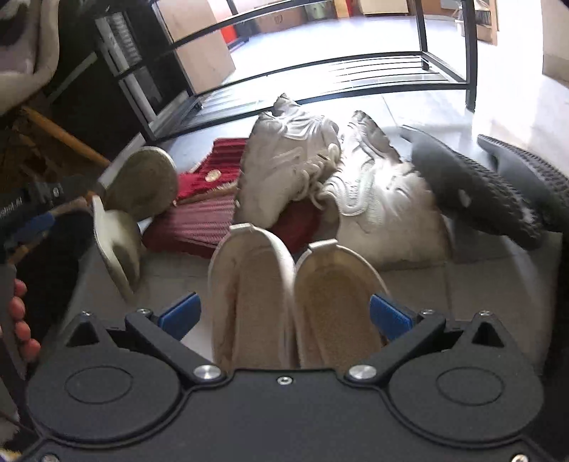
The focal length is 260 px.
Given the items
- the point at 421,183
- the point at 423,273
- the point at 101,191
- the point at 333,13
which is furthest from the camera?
the point at 333,13

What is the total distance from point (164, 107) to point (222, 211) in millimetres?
620

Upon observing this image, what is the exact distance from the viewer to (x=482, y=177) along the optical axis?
161 millimetres

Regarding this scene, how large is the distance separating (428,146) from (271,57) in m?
1.223

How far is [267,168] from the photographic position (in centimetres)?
25.1

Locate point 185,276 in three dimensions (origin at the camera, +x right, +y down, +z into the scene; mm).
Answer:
(-135, 63, 343)

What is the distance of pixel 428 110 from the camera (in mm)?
456

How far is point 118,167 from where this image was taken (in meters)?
0.553

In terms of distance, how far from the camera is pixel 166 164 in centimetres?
34.4

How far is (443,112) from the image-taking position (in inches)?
17.29

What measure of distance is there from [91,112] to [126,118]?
0.516ft

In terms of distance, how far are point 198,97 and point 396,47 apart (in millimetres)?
826

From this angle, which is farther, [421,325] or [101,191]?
[101,191]

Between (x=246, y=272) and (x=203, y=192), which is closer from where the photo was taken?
(x=246, y=272)

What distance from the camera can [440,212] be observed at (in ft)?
0.598

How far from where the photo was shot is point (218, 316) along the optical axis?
230 millimetres

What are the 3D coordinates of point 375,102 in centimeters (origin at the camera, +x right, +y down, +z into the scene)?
(20.6, -28.8, 52.3)

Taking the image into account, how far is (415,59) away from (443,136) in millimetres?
511

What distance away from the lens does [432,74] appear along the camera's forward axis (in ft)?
1.916

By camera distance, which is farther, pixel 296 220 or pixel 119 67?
pixel 119 67

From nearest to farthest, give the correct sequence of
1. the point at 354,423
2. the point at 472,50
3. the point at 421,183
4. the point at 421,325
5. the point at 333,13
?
the point at 354,423 → the point at 421,325 → the point at 421,183 → the point at 472,50 → the point at 333,13

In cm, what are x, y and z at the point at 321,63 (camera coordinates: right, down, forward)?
(11.2, -50.2, 67.5)

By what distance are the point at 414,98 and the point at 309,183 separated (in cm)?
41.2
